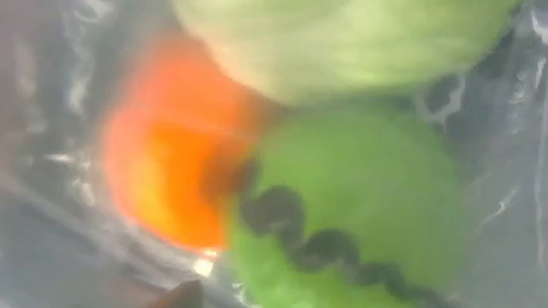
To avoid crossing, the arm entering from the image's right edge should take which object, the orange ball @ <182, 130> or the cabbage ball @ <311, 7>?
the cabbage ball
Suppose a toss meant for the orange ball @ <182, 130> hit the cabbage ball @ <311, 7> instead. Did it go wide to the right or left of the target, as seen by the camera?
right
